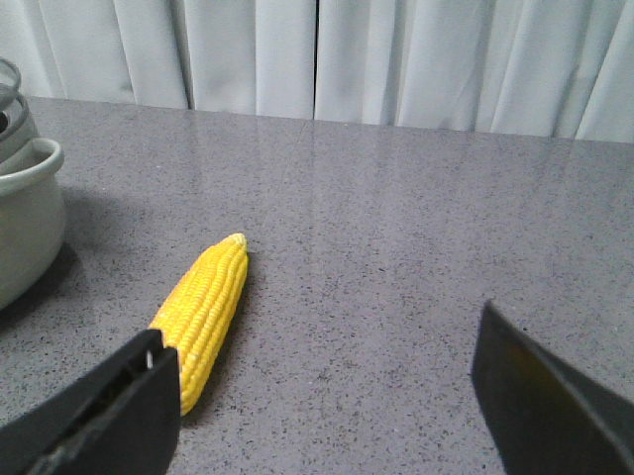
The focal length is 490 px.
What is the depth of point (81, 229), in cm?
48.9
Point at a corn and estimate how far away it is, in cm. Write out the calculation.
Position in the image: (203, 312)
Endpoints: (163, 304), (227, 331)
Apparent size = √((227 − 163)² + (331 − 304)²) = 69 px
Physical size ≈ 4.8 cm
Distance = focal length × physical size ÷ apparent size = 490 × 4.8 ÷ 69 = 34.1 cm
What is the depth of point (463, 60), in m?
0.684
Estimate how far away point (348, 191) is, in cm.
57.1
